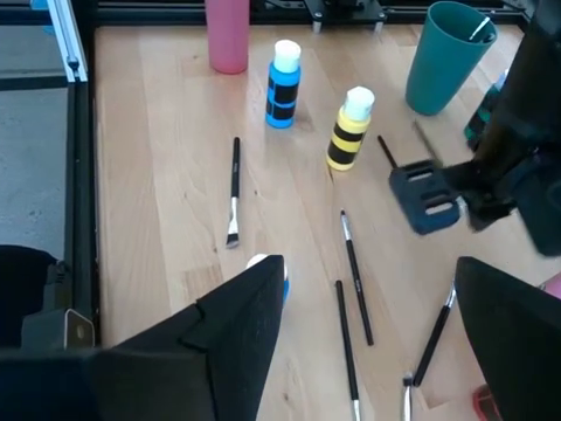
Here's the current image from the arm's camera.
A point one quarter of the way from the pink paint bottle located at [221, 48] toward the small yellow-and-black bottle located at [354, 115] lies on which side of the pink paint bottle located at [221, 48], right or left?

right

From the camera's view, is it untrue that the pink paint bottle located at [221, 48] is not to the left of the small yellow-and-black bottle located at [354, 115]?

yes

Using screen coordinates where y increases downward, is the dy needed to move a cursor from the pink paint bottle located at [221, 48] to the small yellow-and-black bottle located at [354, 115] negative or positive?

positive

